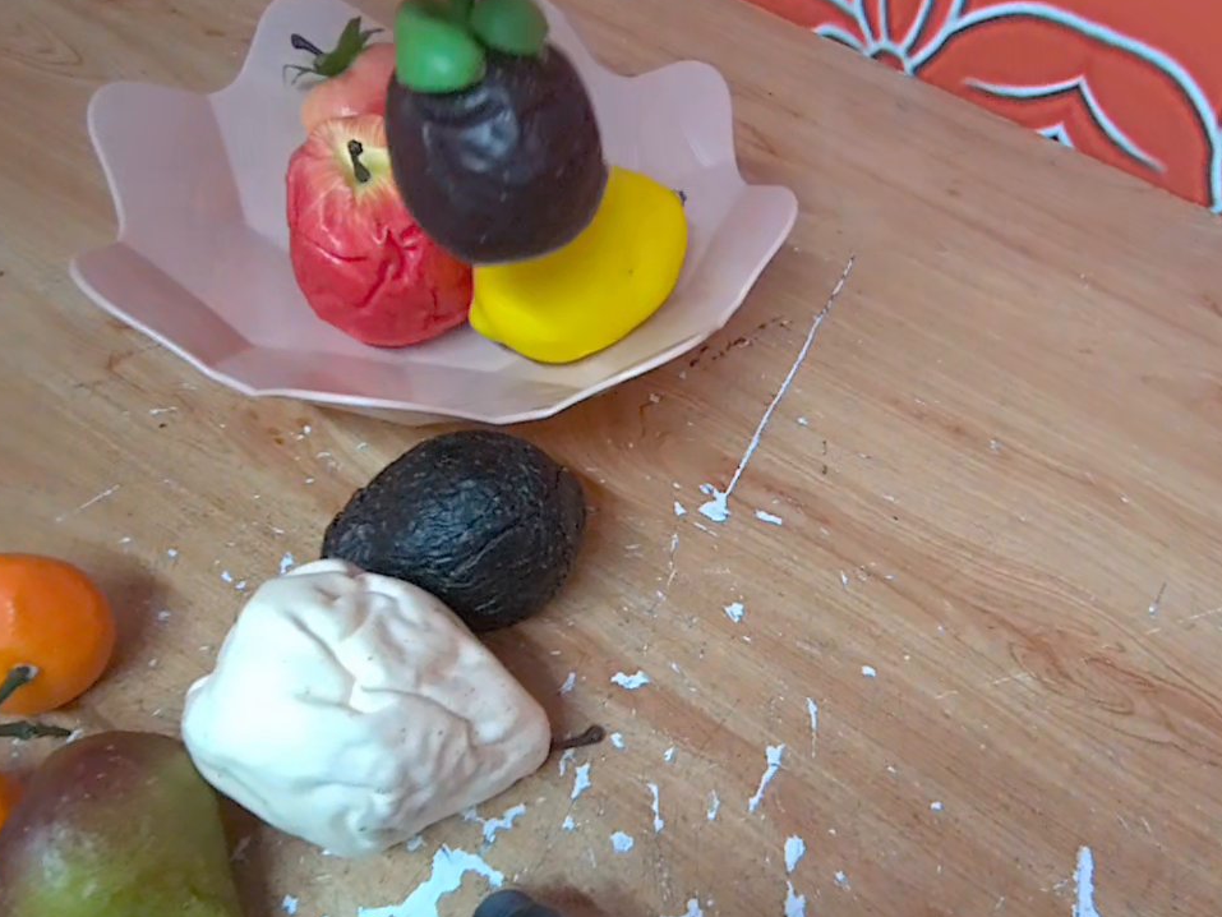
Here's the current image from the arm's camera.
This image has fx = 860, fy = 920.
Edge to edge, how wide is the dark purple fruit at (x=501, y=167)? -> 0.055 m.
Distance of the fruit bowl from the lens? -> 0.315 m.
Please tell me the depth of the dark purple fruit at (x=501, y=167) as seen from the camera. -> 0.223 m.
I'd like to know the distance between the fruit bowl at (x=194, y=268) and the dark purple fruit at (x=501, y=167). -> 0.166 m.
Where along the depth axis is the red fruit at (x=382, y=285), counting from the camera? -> 0.308 m.
